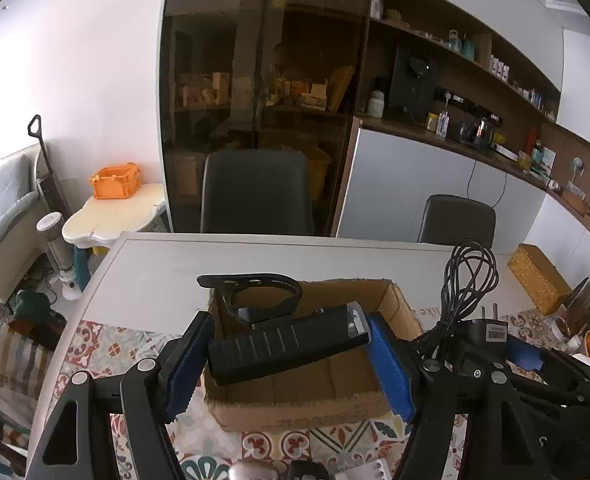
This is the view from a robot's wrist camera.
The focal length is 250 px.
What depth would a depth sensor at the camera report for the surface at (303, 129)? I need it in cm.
approximately 109.5 centimetres

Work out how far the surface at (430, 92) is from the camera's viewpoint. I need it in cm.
approximately 109.0 centimetres

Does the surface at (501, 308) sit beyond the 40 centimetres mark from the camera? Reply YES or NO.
YES

